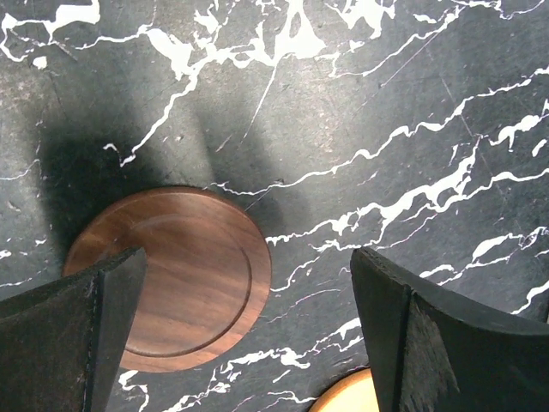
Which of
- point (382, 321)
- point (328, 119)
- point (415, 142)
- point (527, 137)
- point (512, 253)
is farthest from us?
point (512, 253)

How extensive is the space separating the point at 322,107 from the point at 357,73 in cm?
2.2

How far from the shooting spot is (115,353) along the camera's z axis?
0.390ft

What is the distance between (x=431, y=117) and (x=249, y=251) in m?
0.11

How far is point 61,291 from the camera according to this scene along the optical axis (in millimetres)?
92

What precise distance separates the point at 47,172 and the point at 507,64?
0.723 ft

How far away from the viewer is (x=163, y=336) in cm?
16.7

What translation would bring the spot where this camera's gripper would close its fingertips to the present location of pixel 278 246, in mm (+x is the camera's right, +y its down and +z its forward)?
(13, 1, 31)

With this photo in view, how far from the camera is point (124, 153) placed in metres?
0.14

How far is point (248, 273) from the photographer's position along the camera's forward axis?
17.3 centimetres

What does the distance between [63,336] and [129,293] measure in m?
0.04

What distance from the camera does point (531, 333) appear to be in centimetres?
5.7

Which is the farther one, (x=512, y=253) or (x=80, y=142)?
(x=512, y=253)

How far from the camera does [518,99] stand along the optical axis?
203mm

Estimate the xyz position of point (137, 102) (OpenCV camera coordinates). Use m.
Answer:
(-0.052, -0.039, 0.139)

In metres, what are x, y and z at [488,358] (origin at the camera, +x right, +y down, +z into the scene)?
(0.035, 0.025, 0.061)

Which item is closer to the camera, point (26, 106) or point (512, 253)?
point (26, 106)

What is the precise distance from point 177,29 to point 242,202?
0.240 feet

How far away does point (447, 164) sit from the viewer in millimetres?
200

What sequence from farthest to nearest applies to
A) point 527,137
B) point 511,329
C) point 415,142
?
point 527,137, point 415,142, point 511,329

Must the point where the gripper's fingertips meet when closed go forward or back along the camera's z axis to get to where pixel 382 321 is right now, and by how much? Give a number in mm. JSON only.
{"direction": "back", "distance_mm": 37}

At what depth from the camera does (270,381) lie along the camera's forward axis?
8.12 inches

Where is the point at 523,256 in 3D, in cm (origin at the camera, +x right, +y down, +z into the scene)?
(16.4, 3.3, 24.7)

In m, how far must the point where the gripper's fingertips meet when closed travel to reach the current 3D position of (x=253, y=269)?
0.03

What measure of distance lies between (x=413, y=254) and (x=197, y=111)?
0.14 metres

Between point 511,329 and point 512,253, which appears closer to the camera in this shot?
point 511,329

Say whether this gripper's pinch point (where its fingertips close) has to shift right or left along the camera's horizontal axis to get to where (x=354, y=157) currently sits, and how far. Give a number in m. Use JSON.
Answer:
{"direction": "right", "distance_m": 0.050}
